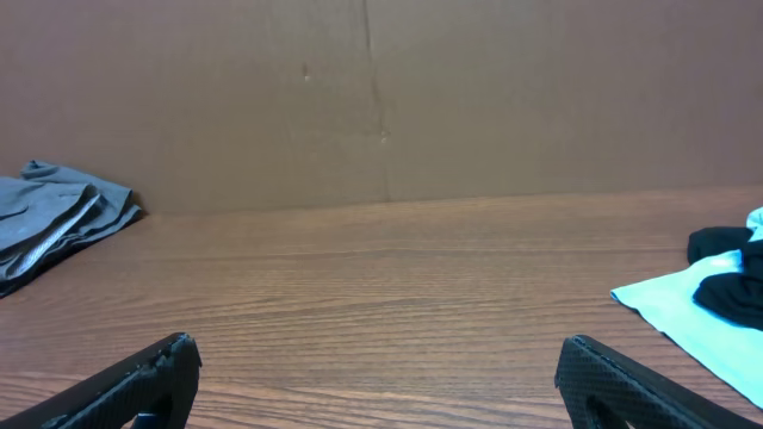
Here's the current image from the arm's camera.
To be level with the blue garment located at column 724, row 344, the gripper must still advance 159 millimetres.
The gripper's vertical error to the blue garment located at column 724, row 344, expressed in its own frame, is 146 millimetres down.
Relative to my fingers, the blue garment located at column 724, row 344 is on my right.
